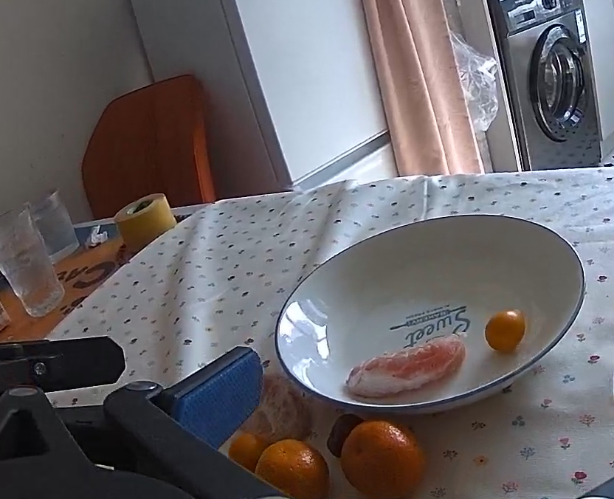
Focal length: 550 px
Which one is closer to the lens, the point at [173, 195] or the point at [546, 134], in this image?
point at [173, 195]

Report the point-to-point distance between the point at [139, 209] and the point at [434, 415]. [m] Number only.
0.56

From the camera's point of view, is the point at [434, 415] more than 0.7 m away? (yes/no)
No.

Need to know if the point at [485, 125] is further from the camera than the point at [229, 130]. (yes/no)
Yes.

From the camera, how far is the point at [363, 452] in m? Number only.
0.26

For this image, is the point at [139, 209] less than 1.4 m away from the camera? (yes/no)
Yes.

